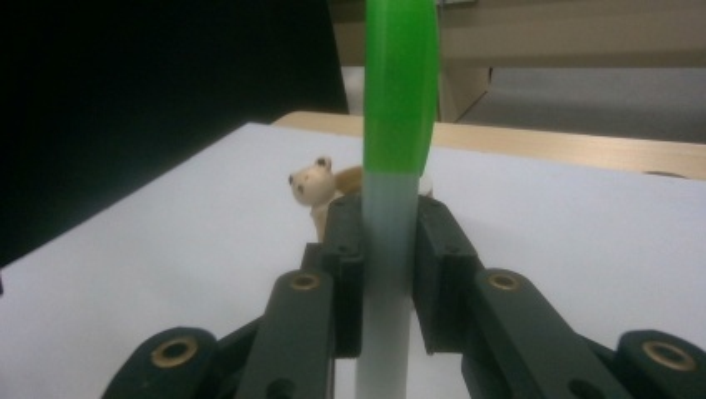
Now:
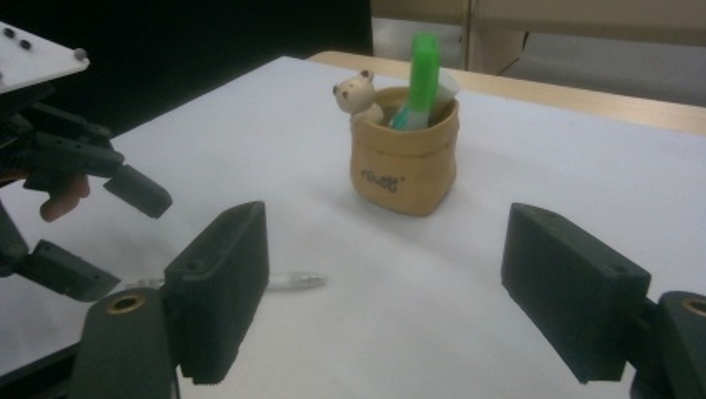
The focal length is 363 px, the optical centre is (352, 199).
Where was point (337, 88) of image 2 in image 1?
[292, 180]
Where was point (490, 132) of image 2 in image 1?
[471, 194]
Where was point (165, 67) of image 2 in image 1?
[131, 141]
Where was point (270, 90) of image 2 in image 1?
[235, 163]
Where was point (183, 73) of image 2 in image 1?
[151, 145]
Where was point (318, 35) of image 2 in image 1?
[288, 92]
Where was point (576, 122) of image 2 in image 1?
[561, 174]
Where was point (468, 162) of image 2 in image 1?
hidden
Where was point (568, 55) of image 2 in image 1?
[533, 84]
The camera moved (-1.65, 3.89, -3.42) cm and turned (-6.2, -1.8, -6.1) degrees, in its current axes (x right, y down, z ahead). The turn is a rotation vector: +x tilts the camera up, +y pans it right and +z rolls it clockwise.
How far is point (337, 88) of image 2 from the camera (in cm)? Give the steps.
Same point in image 1: (292, 180)
Lens distortion: small
Without the rotation = (292, 180) rotated by (6.2, 1.8, 6.1) degrees = (307, 135)
Shift in y = 135 - 88 = 47 px
Pixels from centre = 135 - 199 = -64 px
Depth = (focal length * move down - pixels from centre * move ahead) / shift = (363 * 3.89 - (-64) * (-3.42)) / 47 = (1412.07 - 218.88) / 47 = 1193.19 / 47 = 25.4 cm
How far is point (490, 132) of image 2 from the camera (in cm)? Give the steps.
Same point in image 1: (471, 194)
Lens distortion: small
Without the rotation = (471, 194) rotated by (6.2, 1.8, 6.1) degrees = (486, 168)
Shift in y = 168 - 132 = 36 px
Pixels from centre = 168 - 199 = -31 px
Depth = (focal length * move down - pixels from centre * move ahead) / shift = (363 * 3.89 - (-31) * (-3.42)) / 36 = (1412.07 - 106.02) / 36 = 1306.05 / 36 = 36.3 cm
